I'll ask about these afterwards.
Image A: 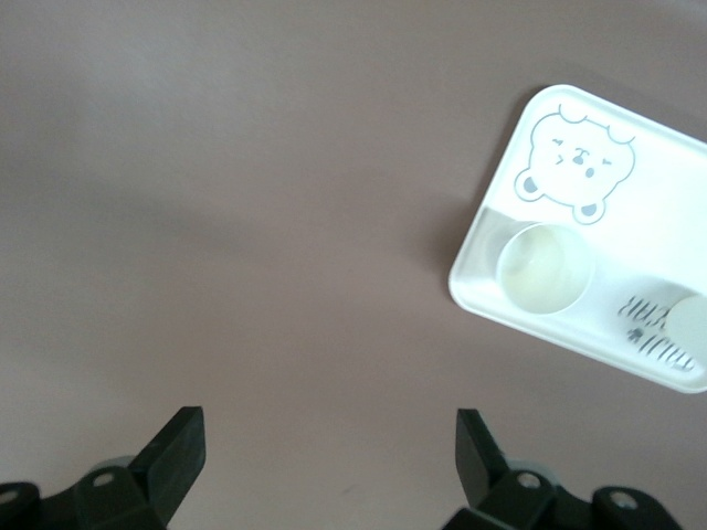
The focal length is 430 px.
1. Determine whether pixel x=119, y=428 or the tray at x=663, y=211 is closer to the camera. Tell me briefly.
I'd say the tray at x=663, y=211.
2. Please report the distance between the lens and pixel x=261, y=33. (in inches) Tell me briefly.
Pixel x=261, y=33 sits about 14.7 inches away.
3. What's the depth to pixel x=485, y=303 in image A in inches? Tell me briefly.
Somewhere near 16.6 inches.
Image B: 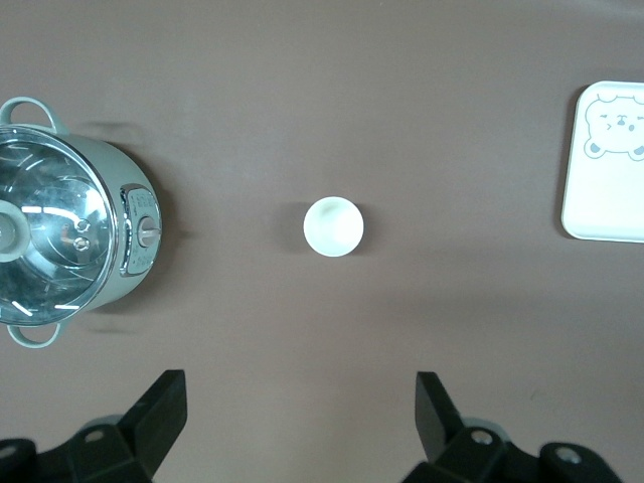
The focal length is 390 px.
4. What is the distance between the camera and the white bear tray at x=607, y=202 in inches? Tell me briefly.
22.0 inches.
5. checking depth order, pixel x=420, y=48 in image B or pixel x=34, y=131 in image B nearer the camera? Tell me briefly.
Closer: pixel x=34, y=131 in image B
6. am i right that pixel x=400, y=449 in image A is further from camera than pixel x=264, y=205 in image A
yes
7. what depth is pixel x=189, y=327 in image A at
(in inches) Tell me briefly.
About 17.3 inches.
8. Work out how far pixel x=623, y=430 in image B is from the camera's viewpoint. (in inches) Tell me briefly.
Roughly 23.9 inches from the viewpoint.
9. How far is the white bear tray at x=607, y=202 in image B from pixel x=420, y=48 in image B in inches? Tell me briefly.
roughly 13.8 inches
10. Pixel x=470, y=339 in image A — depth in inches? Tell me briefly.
Depth: 17.3 inches.
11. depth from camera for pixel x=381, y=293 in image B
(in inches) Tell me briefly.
Depth: 23.4 inches.
